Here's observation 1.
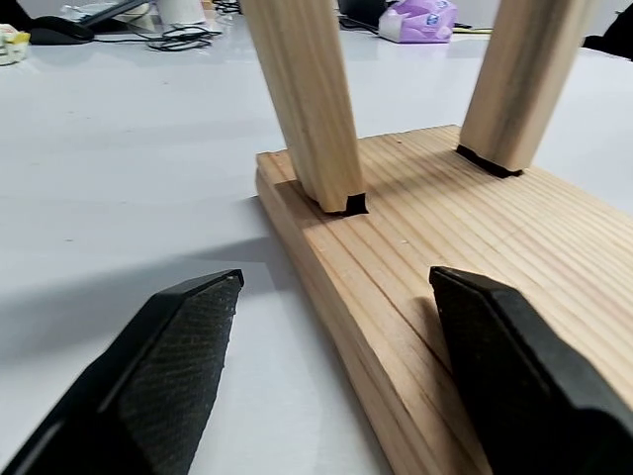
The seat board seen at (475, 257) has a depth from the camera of 12.2 centimeters.
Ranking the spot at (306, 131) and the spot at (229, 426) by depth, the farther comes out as the spot at (306, 131).
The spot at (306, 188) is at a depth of 14.2 centimeters.
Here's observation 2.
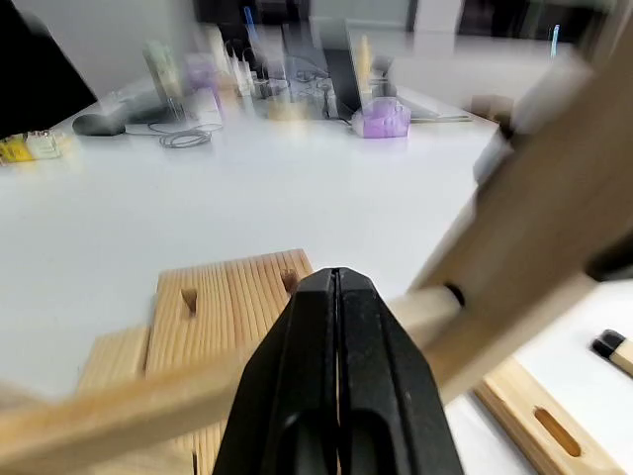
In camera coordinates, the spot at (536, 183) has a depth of 8.6 centimeters.
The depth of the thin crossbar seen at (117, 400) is 7.4 centimeters.
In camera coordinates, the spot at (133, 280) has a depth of 29.3 centimeters.
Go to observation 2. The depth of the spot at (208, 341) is 21.9 centimeters.
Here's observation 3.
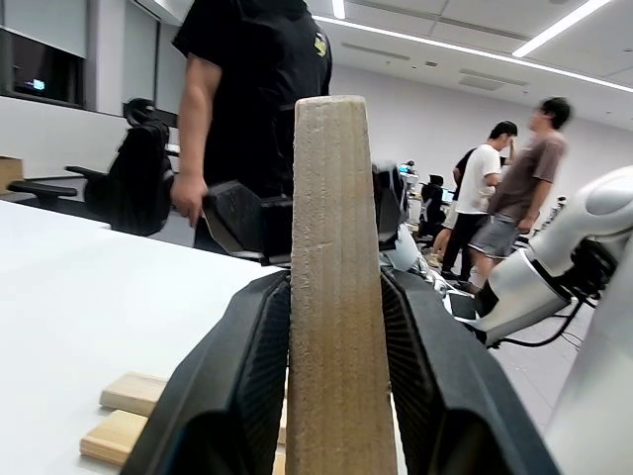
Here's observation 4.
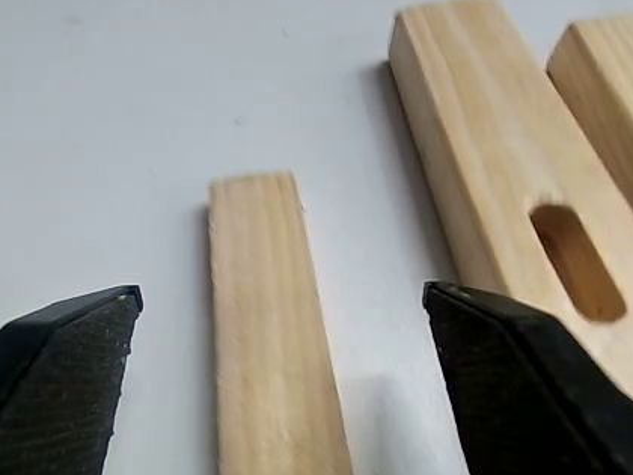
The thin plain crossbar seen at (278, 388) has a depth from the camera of 9.7 centimeters.
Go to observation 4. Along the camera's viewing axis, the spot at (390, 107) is 15.7 centimeters out.
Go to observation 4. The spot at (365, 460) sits 9.5 centimeters from the camera.
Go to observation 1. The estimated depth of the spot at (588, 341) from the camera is 9.5 centimeters.
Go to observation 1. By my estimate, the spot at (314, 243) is 12.1 centimeters from the camera.
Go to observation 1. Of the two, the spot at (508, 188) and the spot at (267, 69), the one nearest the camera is the spot at (267, 69).
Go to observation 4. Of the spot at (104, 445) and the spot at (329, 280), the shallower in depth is the spot at (104, 445).
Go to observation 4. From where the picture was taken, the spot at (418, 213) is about 13.2 centimeters away.
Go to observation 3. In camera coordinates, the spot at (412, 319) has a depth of 6.7 centimeters.
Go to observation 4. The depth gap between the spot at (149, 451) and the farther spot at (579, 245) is 2.3 centimeters.
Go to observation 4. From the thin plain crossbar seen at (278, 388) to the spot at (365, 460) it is 2.3 centimeters.
